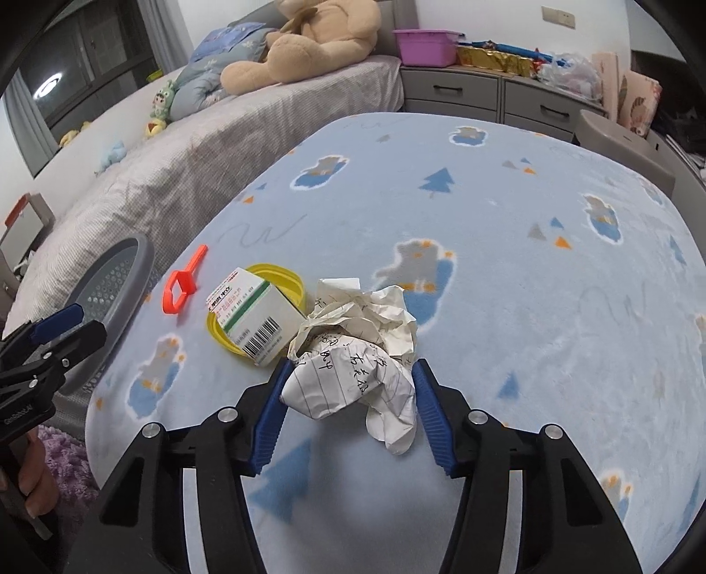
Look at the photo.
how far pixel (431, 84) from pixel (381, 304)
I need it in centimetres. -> 123.7 cm
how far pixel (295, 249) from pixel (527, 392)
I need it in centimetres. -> 21.0 cm
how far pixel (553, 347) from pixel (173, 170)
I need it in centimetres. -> 67.0 cm
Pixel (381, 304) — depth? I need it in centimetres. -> 13.3 cm
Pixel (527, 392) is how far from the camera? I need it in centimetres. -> 12.7 cm
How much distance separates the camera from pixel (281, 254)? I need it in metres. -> 0.232 m
